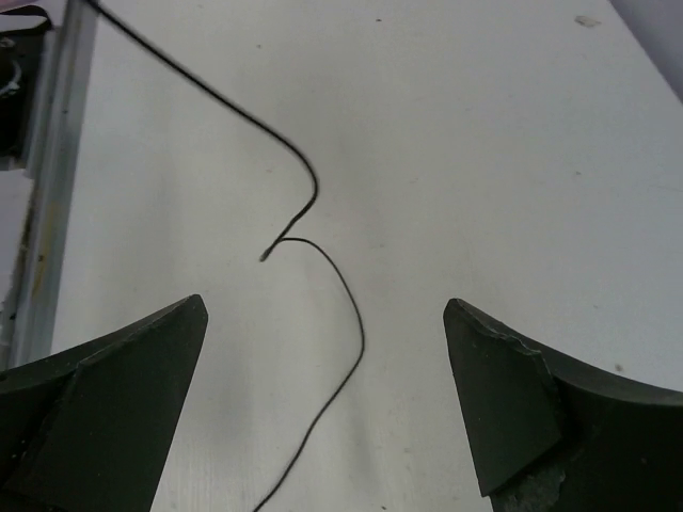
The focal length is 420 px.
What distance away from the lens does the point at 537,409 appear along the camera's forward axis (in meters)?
0.083

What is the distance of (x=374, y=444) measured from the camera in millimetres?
325

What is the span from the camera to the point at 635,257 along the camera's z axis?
0.399 metres

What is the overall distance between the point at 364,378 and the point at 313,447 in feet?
0.221

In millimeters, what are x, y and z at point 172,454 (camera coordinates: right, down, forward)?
(-131, 149, 321)

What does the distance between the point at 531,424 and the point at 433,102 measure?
0.465m

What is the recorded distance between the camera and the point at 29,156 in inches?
17.70

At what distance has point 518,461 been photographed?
0.298 feet

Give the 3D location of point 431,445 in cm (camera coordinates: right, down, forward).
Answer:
(7.0, 14.3, 32.5)

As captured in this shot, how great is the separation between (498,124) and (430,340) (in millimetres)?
272

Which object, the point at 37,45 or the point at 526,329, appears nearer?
the point at 526,329

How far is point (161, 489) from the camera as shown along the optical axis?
1.020ft

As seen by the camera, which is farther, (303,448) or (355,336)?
(355,336)

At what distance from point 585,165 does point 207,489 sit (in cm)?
47.8

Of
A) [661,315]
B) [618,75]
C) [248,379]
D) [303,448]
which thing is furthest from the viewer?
[618,75]

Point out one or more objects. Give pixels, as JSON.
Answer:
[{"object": "cable", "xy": [354, 300]}]

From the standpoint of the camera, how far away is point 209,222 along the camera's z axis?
1.361 feet

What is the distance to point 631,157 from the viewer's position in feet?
1.493
